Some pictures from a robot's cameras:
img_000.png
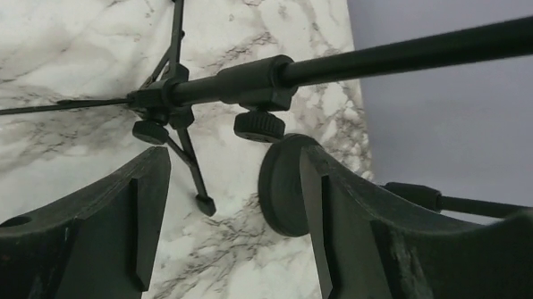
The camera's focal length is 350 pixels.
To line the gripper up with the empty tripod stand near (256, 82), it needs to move 0.009 metres right.
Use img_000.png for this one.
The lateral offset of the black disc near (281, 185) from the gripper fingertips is 0.040 metres right.
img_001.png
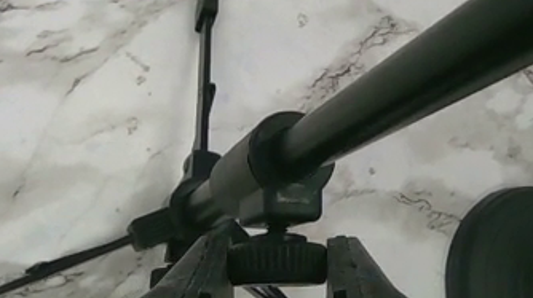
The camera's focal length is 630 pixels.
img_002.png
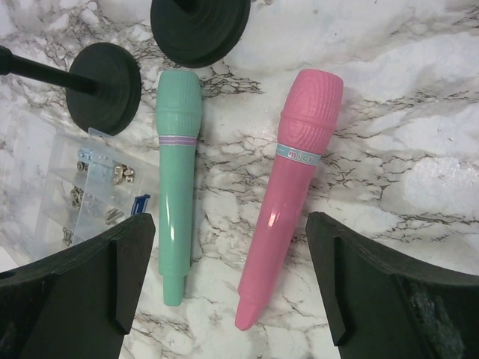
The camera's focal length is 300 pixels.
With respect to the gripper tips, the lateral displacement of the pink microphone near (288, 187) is 0.044 metres right.
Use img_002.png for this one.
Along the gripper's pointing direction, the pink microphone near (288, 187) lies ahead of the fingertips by 0.065 metres.
